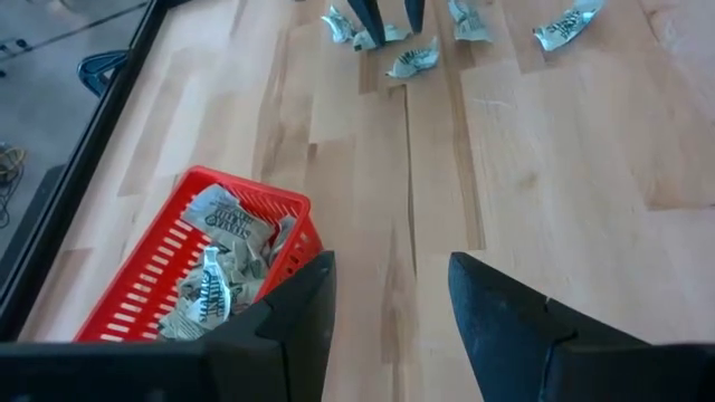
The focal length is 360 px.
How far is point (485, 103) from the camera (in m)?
0.27
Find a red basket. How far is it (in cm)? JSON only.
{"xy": [137, 300], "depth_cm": 24.0}
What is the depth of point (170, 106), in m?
0.41
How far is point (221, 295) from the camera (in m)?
0.21
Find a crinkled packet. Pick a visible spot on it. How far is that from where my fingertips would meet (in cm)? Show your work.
Where the fingertips would meet: pixel (394, 267), depth: about 11.0 cm
Crinkled packet: pixel (416, 60), depth: about 30.5 cm
Ahead = object depth - fingertip depth = 30.5 - 11.0 = 19.5 cm
Right of the fingertips: about 3.7 cm
Down from the fingertips: about -14.0 cm
Straight-line distance = sqrt(ahead^2 + right^2 + down^2) = sqrt(19.5^2 + 3.7^2 + (-14.0)^2) = 24.3 cm
